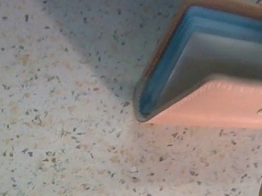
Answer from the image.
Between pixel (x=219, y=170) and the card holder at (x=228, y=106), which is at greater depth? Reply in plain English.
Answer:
Between pixel (x=219, y=170) and the card holder at (x=228, y=106), the object deeper in the scene is pixel (x=219, y=170).
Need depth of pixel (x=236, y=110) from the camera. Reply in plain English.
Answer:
The camera depth at pixel (x=236, y=110) is 170 mm.
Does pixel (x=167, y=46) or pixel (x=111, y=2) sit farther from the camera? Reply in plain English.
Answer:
Of pixel (x=167, y=46) and pixel (x=111, y=2), the one farther from the camera is pixel (x=111, y=2).
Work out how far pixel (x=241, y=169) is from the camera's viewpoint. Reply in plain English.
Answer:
Seen from the camera, pixel (x=241, y=169) lies at a depth of 224 mm.
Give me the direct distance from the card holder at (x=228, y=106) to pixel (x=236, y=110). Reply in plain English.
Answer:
distance from the card holder at (x=228, y=106) to pixel (x=236, y=110) is roughly 9 mm
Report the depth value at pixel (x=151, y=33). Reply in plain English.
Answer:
By my estimate, pixel (x=151, y=33) is 208 mm from the camera.
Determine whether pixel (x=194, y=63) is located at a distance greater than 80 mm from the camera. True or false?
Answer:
true
